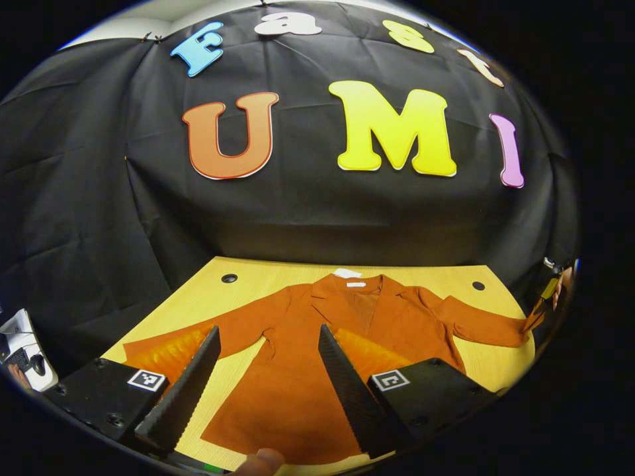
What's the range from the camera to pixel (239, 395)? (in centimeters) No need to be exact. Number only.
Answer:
25
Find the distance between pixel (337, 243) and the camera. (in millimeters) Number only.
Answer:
651
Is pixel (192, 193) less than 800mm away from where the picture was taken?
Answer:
yep
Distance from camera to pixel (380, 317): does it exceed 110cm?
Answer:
nope
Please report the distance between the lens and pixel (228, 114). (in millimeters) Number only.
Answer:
485
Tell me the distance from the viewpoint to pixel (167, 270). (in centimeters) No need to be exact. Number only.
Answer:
71
